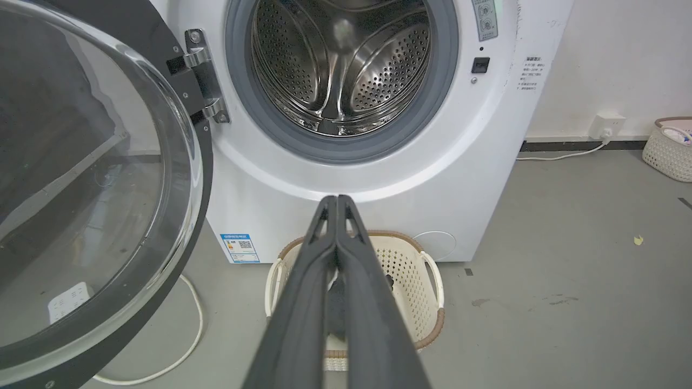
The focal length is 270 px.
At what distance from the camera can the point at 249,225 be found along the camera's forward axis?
1.887 ft

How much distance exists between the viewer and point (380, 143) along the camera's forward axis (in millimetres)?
465

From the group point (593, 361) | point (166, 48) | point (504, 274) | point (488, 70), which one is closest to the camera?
point (166, 48)

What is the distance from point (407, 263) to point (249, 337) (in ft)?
1.213

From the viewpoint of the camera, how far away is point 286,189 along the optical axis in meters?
0.518

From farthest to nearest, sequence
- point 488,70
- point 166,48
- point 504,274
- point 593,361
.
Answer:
point 504,274, point 593,361, point 488,70, point 166,48

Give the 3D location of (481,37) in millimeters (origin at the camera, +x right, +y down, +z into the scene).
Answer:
(190, -209, 356)

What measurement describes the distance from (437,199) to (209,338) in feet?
1.835

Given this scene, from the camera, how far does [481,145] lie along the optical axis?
0.438 m

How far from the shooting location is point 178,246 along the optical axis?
11.29 inches

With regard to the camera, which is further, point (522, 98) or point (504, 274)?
point (504, 274)

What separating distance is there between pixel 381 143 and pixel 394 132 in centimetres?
3.0

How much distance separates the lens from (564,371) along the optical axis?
1.554 ft

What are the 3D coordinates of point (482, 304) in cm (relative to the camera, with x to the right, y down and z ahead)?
(31.4, 26.4, 58.8)

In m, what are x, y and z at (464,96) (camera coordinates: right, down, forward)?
(0.188, -0.143, 0.408)

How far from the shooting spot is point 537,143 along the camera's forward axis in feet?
3.329

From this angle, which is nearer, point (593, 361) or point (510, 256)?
point (593, 361)

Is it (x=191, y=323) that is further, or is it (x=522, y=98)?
(x=191, y=323)

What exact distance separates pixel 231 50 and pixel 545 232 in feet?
2.910

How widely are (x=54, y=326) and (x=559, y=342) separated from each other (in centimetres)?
79.3

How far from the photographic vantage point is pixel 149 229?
33.5cm

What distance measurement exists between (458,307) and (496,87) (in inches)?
18.31

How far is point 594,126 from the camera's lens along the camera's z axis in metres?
0.960
